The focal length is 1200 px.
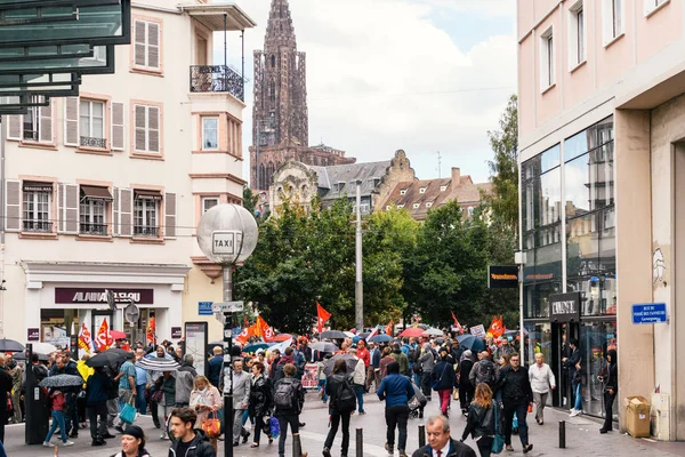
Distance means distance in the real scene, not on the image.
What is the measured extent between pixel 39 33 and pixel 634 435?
44.3 feet

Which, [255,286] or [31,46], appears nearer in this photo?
[31,46]

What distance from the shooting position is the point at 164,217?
1827 inches

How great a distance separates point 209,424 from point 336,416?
13.5 feet

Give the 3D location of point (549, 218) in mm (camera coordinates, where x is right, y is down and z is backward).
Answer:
(5388, -252, -31312)

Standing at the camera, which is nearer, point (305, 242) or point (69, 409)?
point (69, 409)

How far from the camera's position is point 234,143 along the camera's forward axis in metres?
48.6

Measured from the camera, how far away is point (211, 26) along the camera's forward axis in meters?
49.3

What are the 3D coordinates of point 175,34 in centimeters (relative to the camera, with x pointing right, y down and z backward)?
(-657, -760, -4728)

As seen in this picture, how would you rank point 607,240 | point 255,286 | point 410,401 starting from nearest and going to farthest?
1. point 410,401
2. point 607,240
3. point 255,286

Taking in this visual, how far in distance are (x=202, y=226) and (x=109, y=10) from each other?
421 centimetres

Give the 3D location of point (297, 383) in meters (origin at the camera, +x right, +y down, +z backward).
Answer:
(-0.77, 2.63, -20.45)

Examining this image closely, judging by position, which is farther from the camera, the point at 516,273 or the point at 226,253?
the point at 516,273

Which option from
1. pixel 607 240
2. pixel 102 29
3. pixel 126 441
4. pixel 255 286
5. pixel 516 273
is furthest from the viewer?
pixel 255 286

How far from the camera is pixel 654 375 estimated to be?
950 inches

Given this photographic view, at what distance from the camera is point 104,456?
2145cm

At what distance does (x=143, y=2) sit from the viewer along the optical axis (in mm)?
46438

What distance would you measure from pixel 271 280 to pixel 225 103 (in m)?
12.8

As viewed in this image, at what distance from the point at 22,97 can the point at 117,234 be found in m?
23.0

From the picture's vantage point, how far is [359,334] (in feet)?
149

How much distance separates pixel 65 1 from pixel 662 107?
12.8 meters

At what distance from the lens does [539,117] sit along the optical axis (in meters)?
32.2

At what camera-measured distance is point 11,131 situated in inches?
1687
